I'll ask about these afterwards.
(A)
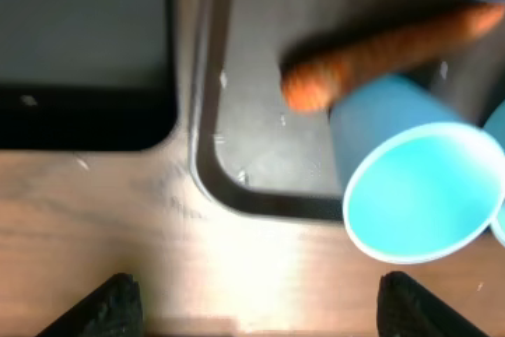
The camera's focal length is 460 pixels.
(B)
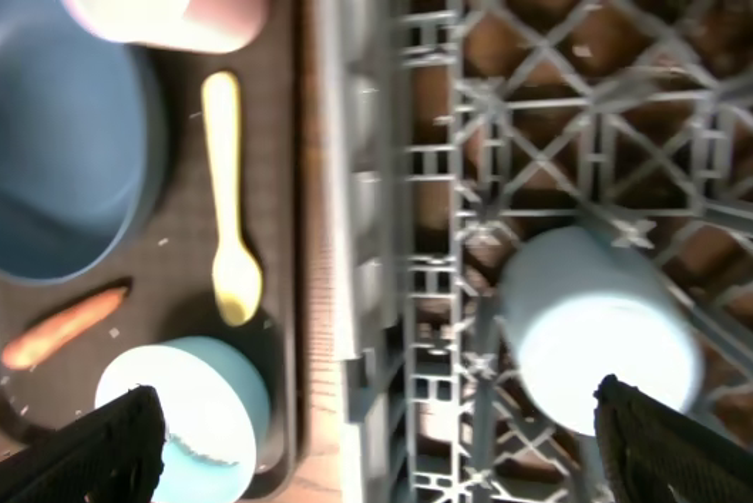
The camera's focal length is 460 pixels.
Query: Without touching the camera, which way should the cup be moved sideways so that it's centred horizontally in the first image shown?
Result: left
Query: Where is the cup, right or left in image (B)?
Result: right
